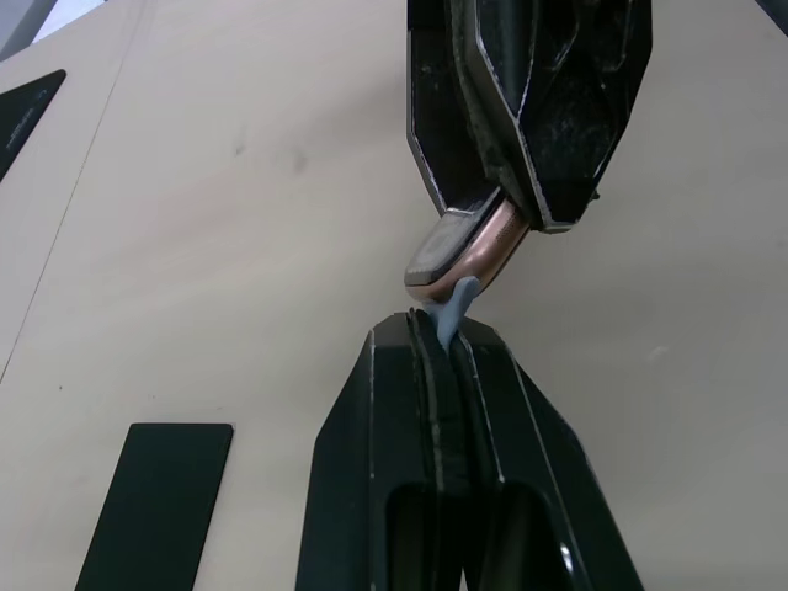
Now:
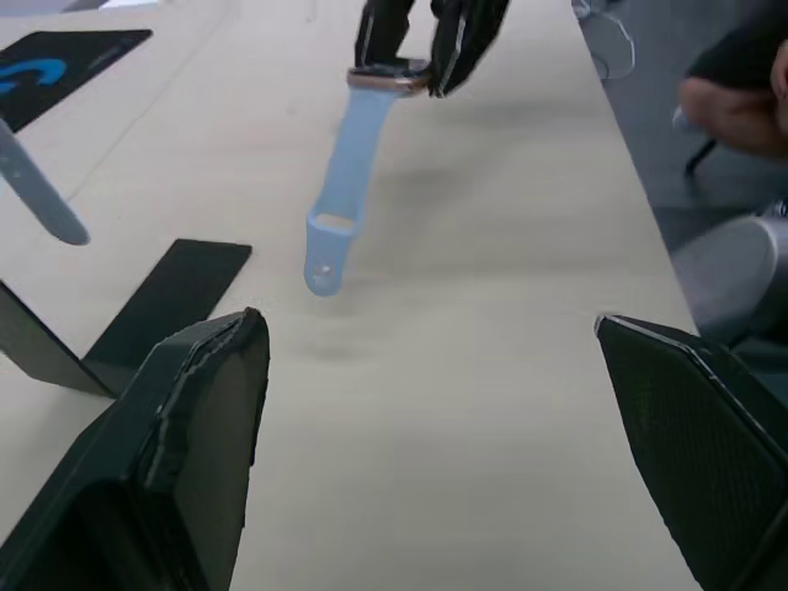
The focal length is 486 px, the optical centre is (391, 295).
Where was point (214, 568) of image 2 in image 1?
on the gripper
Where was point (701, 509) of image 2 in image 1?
on the gripper
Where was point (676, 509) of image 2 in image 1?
on the gripper
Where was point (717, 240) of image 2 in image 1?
out of view
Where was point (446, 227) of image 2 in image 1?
hidden
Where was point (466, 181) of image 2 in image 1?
hidden
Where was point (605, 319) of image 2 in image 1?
on the gripper
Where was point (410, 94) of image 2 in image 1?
moved
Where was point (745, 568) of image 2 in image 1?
on the gripper
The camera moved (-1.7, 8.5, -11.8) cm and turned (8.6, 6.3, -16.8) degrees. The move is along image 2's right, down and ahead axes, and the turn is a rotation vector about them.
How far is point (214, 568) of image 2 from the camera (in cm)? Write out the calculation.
In image 1: it moves with the camera, so can't triangulate
Estimated depth ≈ 6.5 cm
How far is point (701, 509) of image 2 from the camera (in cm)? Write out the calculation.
In image 1: it moves with the camera, so can't triangulate
Estimated depth ≈ 6.9 cm
